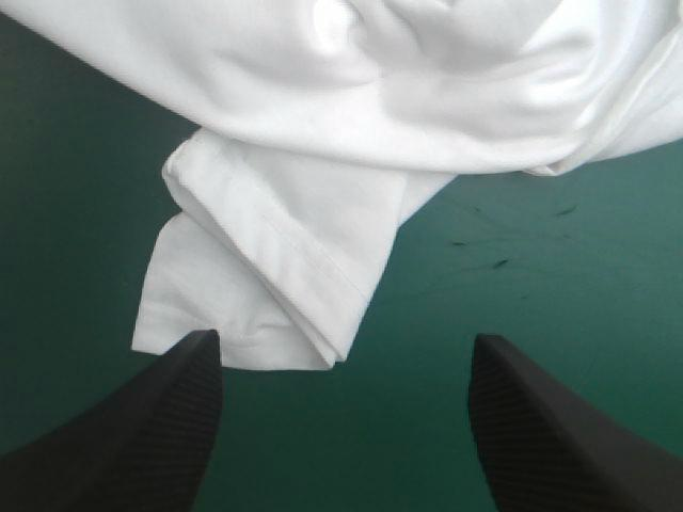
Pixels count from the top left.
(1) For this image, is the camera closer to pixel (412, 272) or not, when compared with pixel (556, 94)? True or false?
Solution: false
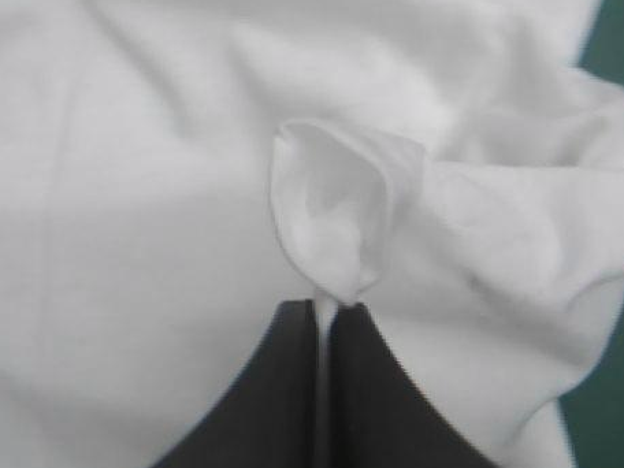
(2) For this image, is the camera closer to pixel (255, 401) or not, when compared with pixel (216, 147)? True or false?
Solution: true
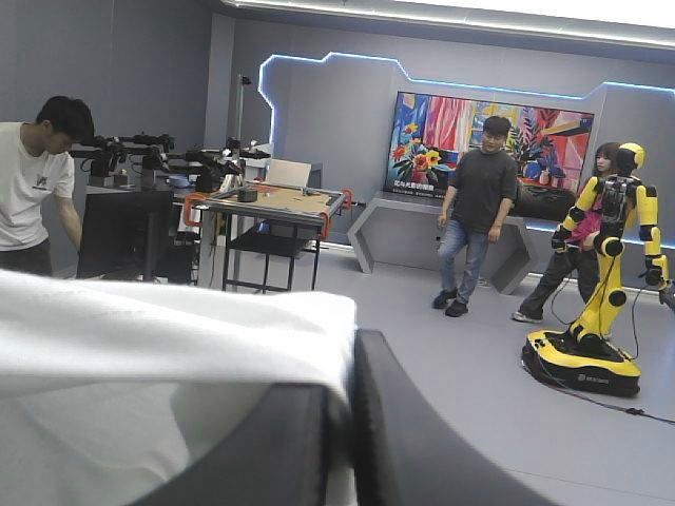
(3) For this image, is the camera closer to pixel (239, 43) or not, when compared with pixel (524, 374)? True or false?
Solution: false
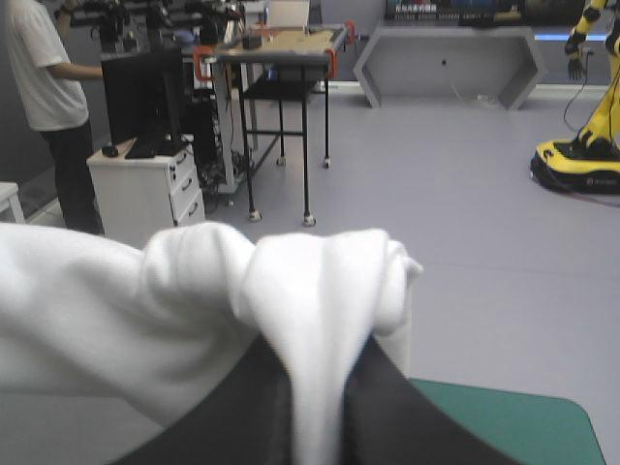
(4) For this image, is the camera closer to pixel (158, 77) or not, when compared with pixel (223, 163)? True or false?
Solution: true
